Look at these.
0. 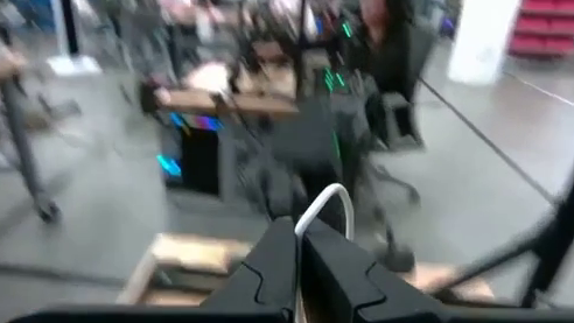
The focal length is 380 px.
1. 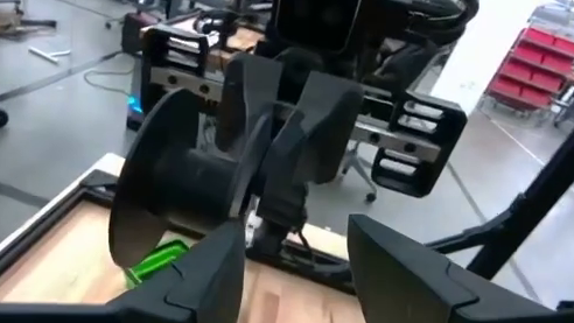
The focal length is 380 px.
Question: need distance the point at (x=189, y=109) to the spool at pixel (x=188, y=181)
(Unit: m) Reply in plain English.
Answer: My estimate is 0.03 m.

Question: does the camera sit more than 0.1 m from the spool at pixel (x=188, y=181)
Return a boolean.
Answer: True

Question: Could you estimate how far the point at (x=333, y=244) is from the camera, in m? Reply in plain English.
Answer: About 0.84 m.

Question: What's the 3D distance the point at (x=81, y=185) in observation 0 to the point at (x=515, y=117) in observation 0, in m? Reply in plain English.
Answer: About 4.60 m.

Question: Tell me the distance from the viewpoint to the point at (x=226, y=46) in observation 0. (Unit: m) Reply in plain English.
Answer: Roughly 4.52 m from the viewpoint.

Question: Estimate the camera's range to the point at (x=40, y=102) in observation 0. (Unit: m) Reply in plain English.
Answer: Looks like 4.16 m.

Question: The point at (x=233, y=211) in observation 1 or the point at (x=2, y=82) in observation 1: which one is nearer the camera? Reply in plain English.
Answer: The point at (x=233, y=211) in observation 1 is the nearer one.

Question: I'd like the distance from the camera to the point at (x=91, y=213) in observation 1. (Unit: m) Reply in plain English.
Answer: It's roughly 0.67 m from the lens.

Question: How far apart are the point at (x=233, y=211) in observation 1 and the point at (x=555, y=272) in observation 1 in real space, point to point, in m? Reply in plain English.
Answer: Around 3.30 m, point to point.

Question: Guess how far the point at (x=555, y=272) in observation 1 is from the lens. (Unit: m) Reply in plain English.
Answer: Somewhere near 2.74 m.

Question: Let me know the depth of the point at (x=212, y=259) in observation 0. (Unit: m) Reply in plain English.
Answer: It's about 0.86 m away.

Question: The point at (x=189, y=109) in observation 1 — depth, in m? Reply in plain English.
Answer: 0.14 m from the camera.

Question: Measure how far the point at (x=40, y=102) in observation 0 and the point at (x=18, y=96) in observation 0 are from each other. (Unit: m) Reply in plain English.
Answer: Approximately 2.69 m.

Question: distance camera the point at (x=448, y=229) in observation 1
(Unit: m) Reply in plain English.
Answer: 2.74 m.

